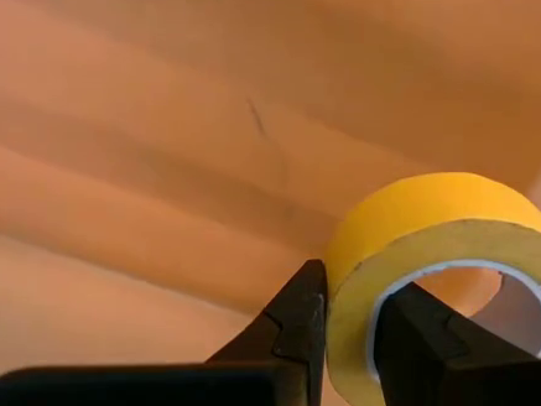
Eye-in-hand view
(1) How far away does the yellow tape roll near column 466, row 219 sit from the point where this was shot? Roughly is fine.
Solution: 73 mm
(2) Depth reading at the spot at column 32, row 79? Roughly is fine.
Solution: 123 mm
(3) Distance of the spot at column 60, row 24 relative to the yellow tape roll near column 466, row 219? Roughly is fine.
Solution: 117 mm
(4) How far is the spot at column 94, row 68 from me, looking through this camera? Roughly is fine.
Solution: 121 mm
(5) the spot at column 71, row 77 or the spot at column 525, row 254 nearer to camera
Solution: the spot at column 525, row 254
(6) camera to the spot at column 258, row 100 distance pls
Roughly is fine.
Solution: 121 mm
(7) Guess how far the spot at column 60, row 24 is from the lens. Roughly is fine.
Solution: 117 mm
